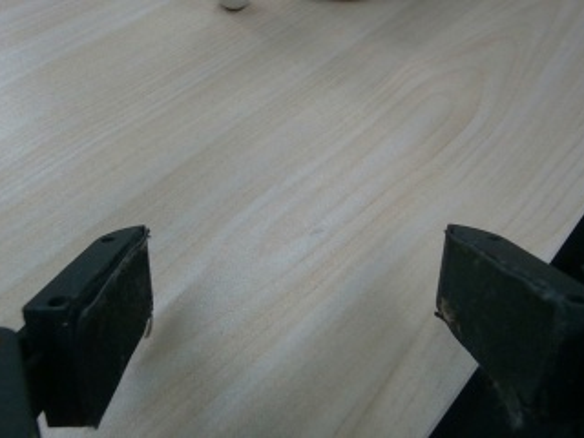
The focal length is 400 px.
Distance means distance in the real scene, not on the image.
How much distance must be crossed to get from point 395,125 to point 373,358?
9.0cm

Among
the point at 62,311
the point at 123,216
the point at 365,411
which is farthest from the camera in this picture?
the point at 123,216

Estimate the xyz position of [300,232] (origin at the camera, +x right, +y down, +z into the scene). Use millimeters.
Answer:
(2, 4, 130)

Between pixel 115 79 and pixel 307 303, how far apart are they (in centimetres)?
12.0

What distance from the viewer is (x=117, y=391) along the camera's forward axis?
101 mm

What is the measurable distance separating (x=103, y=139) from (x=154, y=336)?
0.08 metres

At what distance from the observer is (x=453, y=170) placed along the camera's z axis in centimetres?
14.8

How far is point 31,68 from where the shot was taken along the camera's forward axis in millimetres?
157

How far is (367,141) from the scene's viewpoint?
0.499ft

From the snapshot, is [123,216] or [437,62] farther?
[437,62]

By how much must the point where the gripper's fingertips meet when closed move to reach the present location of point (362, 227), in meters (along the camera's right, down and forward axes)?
(0.021, -0.005, 0.019)

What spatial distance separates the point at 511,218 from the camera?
0.14m

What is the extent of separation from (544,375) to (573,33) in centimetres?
19.4

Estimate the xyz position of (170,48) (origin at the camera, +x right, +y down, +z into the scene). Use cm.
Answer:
(-5.3, -7.5, 17.0)

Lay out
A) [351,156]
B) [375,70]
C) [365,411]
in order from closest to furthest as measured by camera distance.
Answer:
[365,411] < [351,156] < [375,70]

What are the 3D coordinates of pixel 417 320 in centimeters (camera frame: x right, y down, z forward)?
(3.6, 3.0, 11.9)

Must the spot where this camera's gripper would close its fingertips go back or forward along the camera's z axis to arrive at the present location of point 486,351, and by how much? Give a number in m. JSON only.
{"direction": "back", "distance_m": 0.032}

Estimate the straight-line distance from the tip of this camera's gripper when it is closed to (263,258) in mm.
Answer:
15

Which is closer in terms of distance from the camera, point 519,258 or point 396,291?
point 519,258

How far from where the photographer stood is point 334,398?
0.346 feet

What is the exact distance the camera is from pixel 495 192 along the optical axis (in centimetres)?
14.5

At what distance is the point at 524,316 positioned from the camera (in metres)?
0.07

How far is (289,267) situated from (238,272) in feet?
0.05

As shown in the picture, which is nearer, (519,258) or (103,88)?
(519,258)

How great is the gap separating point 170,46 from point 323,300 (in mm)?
129

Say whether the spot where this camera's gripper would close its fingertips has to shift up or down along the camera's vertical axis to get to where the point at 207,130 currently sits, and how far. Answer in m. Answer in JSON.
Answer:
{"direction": "up", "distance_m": 0.041}

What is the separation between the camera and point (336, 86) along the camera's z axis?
16.5 centimetres
